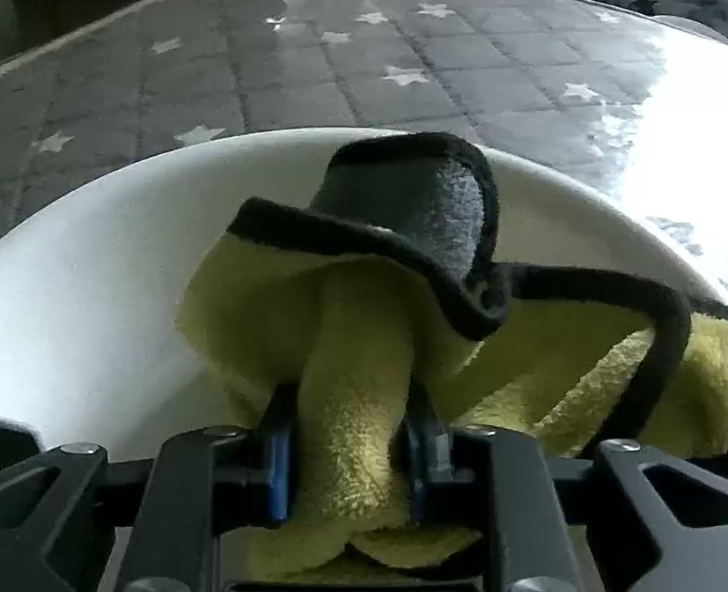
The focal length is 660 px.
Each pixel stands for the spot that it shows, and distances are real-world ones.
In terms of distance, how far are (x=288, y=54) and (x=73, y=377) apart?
10.57 inches

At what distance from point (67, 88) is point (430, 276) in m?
0.318

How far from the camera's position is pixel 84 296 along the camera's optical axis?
19.1 centimetres

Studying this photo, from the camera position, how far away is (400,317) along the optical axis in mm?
126

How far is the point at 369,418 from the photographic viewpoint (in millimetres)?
117

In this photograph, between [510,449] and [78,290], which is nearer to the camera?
[510,449]

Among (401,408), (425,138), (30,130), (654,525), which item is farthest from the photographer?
(30,130)

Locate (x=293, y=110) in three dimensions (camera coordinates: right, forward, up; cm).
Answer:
(-3.6, 32.9, 9.5)

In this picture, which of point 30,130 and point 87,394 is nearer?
point 87,394

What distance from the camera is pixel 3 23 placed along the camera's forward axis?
7.593 ft

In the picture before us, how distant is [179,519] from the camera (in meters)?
0.071

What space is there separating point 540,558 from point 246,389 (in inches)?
3.37

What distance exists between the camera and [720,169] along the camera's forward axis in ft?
0.997

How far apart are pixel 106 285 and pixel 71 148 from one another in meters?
0.142

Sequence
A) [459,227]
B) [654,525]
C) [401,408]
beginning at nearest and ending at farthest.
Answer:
[654,525], [401,408], [459,227]

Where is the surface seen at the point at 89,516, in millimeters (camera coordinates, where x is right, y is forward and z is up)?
(-35, 77, -29)

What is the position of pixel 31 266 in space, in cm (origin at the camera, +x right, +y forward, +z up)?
(-10.1, 18.2, 0.8)

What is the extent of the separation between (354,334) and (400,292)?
0.012 metres

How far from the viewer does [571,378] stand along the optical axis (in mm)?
137

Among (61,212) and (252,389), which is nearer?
(252,389)

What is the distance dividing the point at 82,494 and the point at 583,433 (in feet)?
0.309

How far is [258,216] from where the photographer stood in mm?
132

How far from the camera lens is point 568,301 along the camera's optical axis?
144 millimetres
